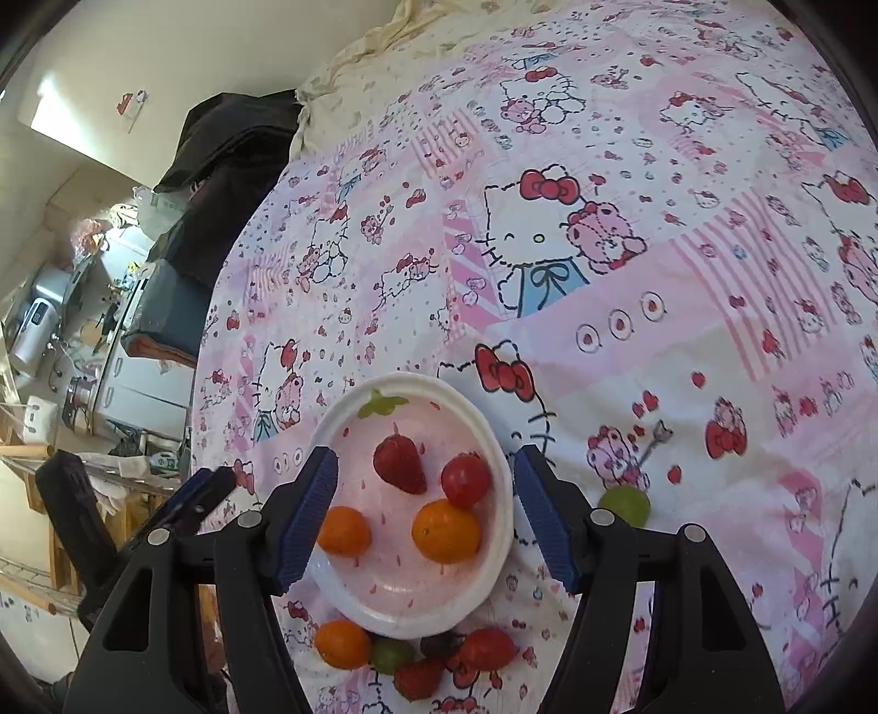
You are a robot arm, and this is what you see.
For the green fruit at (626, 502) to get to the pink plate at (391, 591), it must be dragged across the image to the left.
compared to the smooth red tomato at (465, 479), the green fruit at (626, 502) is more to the right in this shot.
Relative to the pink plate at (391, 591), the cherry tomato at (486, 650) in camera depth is closer.
